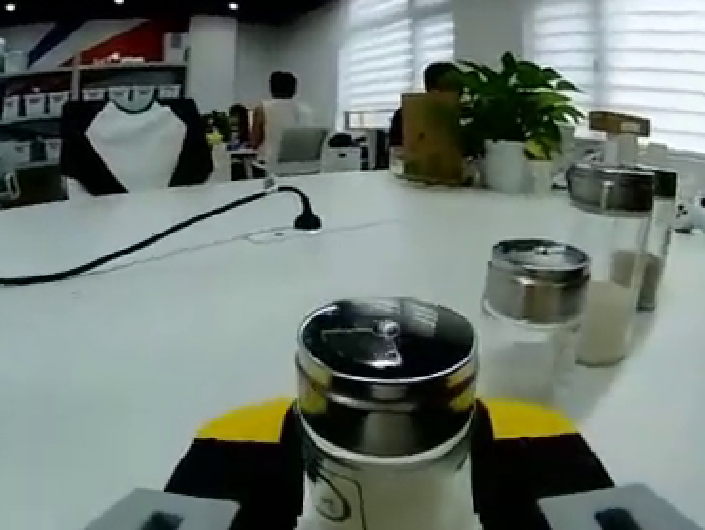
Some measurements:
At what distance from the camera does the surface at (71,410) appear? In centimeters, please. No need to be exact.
17

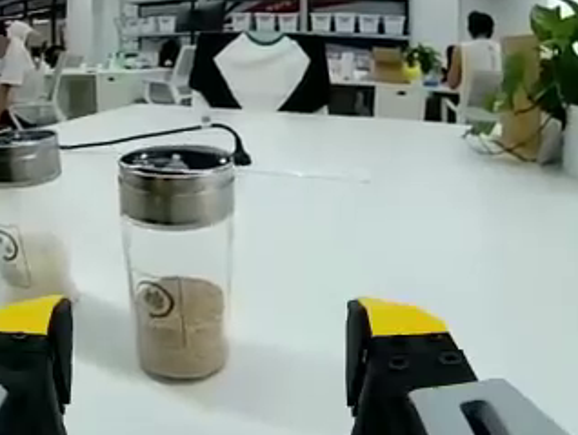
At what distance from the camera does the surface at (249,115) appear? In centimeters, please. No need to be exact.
105

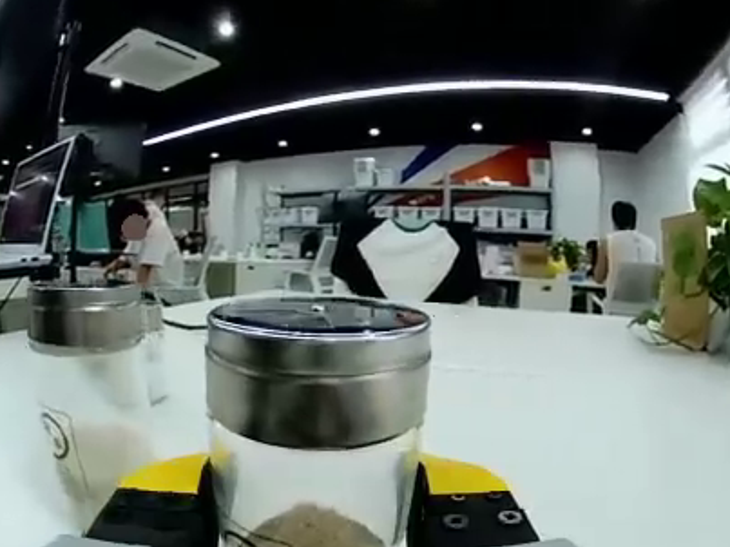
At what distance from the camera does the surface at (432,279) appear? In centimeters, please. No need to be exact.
117

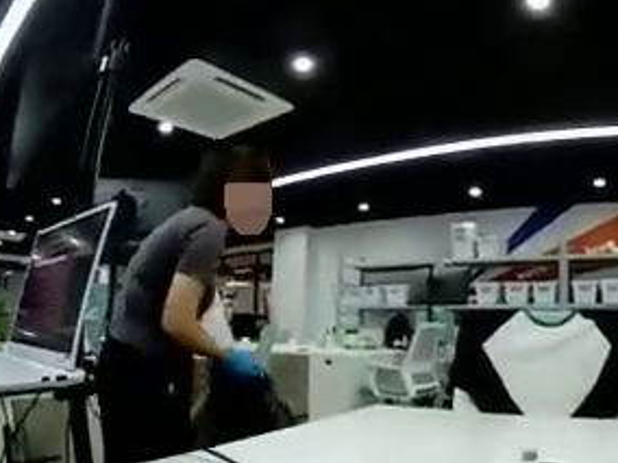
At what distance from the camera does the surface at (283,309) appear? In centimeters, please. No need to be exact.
550

